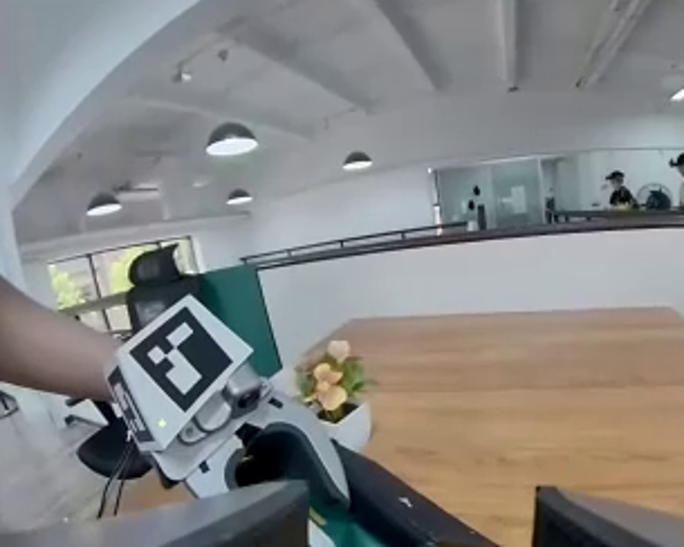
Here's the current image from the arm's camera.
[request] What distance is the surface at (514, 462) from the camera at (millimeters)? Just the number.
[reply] 336
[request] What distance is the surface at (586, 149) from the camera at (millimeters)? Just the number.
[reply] 5011
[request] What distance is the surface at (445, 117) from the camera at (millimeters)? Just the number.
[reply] 5982
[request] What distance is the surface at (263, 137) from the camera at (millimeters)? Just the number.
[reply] 6809
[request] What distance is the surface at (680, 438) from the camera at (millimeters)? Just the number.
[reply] 260
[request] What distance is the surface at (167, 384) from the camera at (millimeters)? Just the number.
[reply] 210
